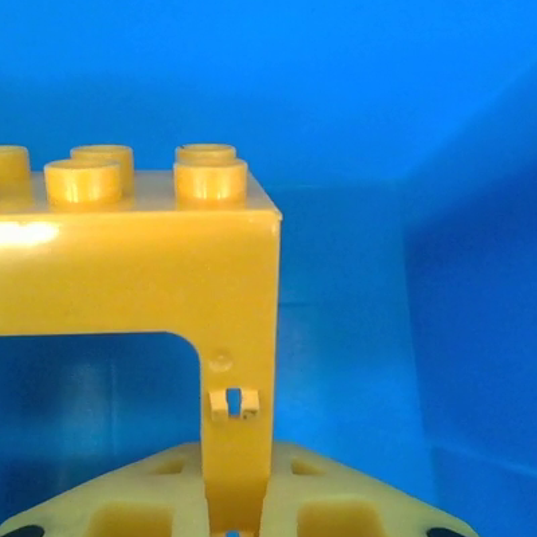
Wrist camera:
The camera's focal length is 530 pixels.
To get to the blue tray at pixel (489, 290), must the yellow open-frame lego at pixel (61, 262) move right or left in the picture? Right
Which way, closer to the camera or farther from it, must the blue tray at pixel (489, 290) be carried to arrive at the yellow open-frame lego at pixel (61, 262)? Closer
